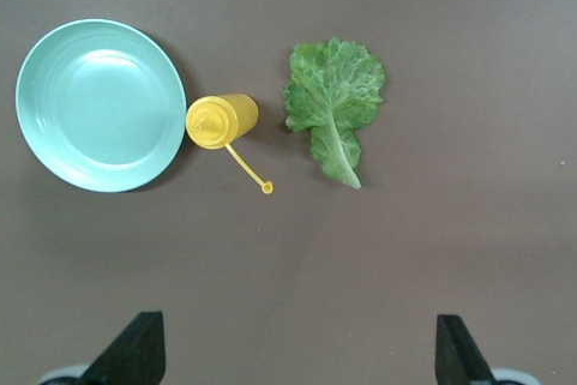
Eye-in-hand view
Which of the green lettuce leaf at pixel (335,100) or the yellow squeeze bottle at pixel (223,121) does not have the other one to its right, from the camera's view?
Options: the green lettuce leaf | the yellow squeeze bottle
the green lettuce leaf
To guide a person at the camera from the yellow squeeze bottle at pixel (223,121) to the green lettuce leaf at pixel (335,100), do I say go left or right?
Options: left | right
right
